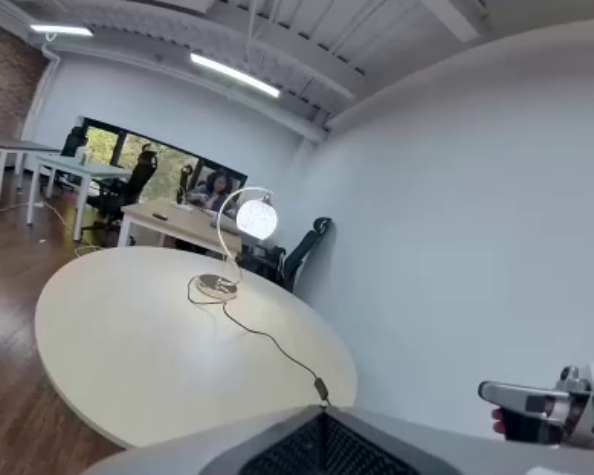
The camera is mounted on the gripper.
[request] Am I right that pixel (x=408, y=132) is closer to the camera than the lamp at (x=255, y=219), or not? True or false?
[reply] False
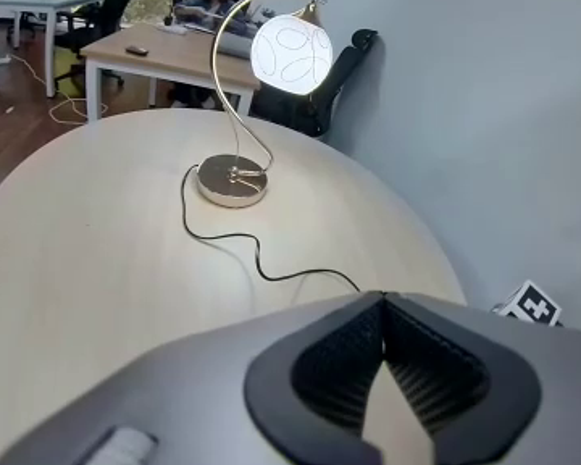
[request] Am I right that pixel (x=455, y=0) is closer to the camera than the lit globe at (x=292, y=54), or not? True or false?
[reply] False
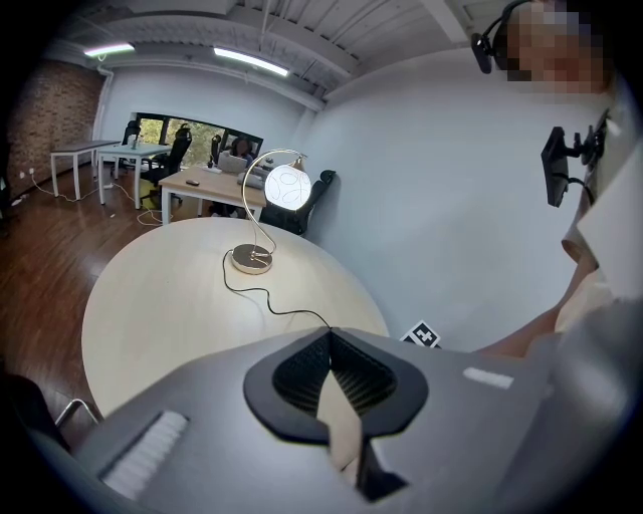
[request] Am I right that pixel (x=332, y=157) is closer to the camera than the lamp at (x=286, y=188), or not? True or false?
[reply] False
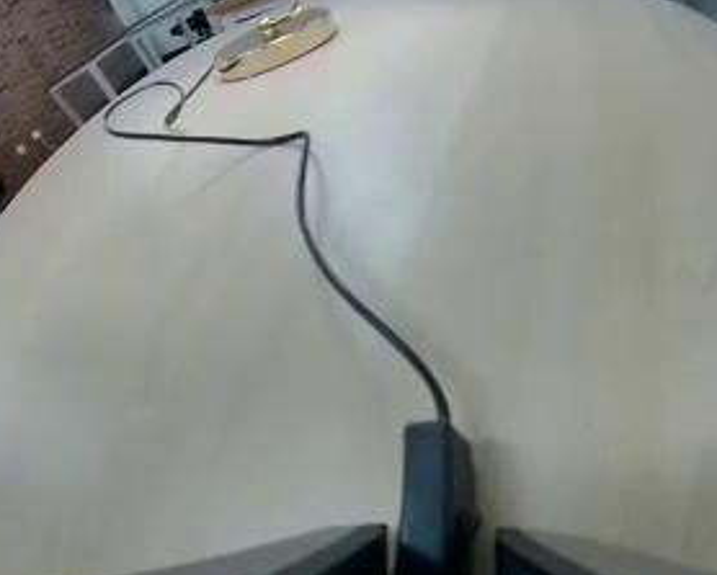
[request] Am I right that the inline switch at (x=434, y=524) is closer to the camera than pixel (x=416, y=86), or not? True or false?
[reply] True
